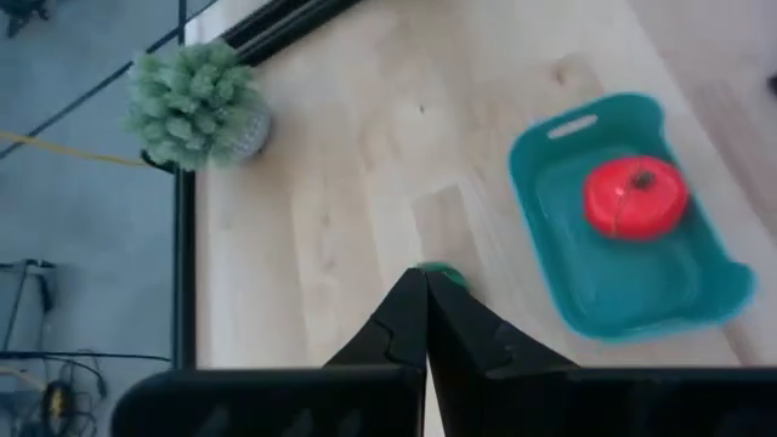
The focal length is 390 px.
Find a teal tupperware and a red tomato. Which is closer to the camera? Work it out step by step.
Teal tupperware: pixel (635, 290), depth: about 27.7 cm
Red tomato: pixel (635, 188), depth: about 24.5 cm
Compare the depths: 24.5 < 27.7
Closer: red tomato
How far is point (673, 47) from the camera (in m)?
0.311
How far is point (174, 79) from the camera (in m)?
0.388
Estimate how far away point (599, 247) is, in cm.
29.6
